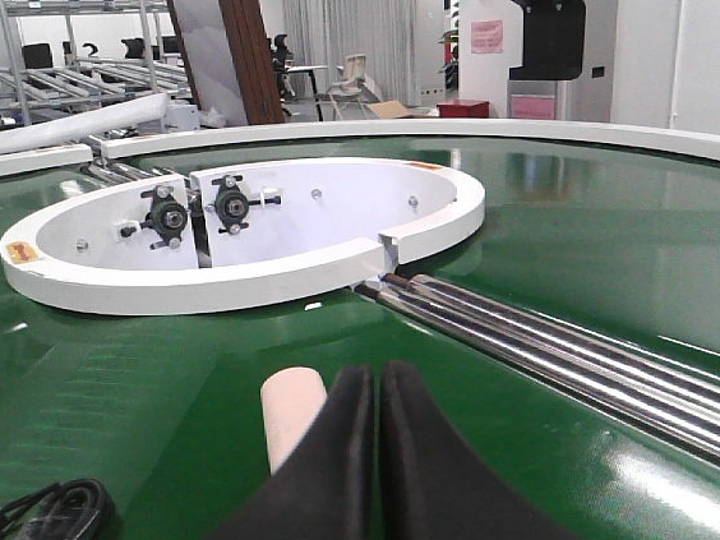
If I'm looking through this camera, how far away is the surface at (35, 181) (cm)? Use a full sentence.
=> The camera is separated from the surface at (35, 181) by 131.8 cm.
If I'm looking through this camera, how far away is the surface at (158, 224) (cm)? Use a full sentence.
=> The camera is separated from the surface at (158, 224) by 103.7 cm.
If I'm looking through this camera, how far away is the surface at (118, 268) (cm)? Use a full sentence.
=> The camera is separated from the surface at (118, 268) by 97.9 cm.
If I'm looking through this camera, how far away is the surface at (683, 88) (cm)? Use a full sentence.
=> The camera is separated from the surface at (683, 88) by 319.6 cm.
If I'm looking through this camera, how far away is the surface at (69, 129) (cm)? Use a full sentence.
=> The camera is separated from the surface at (69, 129) by 183.2 cm.
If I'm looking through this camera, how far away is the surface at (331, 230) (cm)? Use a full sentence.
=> The camera is separated from the surface at (331, 230) by 115.2 cm.
